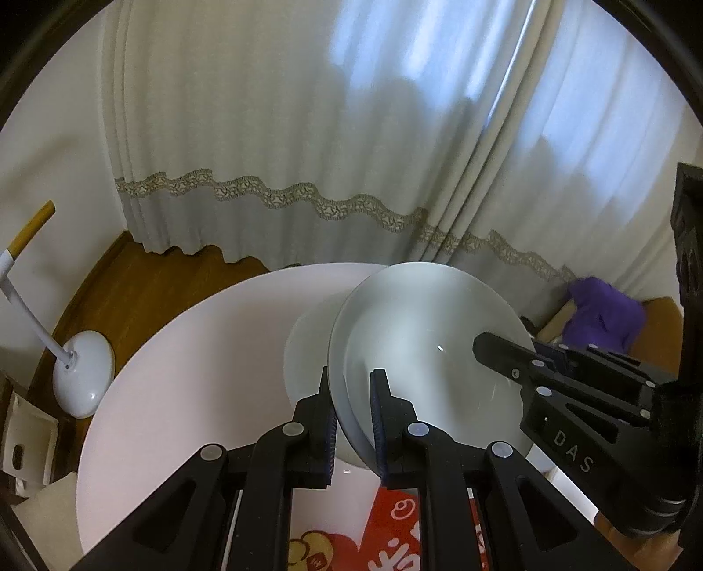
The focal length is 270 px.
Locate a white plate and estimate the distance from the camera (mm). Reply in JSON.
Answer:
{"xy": [422, 334], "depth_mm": 170}

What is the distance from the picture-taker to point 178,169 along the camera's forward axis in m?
0.71

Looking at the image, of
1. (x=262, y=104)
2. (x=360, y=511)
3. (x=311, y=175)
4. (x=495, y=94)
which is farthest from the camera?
(x=311, y=175)

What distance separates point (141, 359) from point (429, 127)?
778mm

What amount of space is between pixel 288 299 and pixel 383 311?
0.505 feet

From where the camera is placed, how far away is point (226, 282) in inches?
39.93

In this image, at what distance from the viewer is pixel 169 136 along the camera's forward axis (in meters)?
0.61

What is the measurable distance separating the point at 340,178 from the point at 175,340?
682mm

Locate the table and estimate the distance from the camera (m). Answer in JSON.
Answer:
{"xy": [176, 360], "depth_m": 0.218}

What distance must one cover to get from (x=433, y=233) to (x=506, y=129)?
0.41 m

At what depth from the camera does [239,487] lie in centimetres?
6.3

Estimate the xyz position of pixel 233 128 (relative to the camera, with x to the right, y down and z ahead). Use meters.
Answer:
(-0.335, -0.527, 0.626)

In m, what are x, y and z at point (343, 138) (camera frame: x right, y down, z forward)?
(-0.014, -0.469, 0.655)

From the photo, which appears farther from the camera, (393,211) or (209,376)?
(393,211)

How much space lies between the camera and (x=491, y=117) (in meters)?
0.52

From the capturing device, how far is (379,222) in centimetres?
86.4

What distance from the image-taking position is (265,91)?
0.55 m

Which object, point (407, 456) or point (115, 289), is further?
point (115, 289)

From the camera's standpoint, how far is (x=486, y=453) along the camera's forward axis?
6.5 centimetres
